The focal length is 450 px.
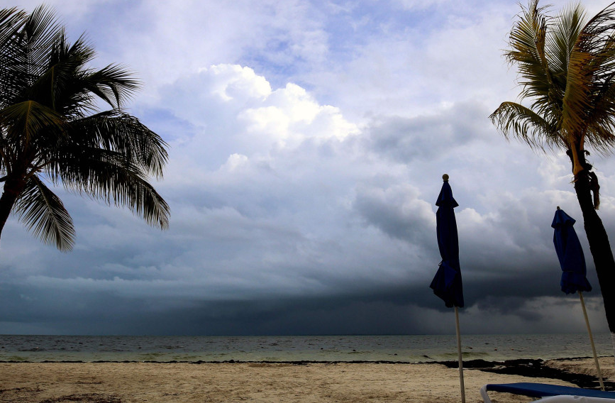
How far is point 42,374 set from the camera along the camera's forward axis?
1046cm

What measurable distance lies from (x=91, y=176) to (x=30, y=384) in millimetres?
3964

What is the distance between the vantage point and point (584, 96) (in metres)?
5.37

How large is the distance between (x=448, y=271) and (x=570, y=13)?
3875 mm

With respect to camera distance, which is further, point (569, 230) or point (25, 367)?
point (25, 367)

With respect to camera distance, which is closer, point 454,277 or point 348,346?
point 454,277

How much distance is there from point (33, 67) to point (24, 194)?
280 centimetres

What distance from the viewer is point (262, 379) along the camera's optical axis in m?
10.5

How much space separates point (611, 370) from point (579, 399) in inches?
389

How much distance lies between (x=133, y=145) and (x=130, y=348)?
3844cm

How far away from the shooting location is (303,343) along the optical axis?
58670 mm

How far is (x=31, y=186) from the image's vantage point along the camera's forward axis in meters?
9.80

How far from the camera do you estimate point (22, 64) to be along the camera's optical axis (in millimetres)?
8836

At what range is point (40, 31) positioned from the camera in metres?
8.99

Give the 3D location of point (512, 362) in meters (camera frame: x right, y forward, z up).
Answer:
(7.67, 17.09, -5.98)

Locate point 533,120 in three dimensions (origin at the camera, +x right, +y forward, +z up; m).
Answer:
(3.25, 6.33, 1.17)

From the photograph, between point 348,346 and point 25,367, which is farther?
point 348,346

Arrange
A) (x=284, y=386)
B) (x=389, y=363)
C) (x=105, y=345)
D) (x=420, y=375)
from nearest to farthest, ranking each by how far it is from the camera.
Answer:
(x=284, y=386), (x=420, y=375), (x=389, y=363), (x=105, y=345)

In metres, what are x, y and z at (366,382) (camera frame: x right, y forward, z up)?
(1.28, 9.95, -3.87)

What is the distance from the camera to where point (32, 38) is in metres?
8.88

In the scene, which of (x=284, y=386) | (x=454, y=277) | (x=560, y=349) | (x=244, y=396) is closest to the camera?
(x=454, y=277)

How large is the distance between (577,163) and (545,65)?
1406mm

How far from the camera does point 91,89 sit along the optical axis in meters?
9.23
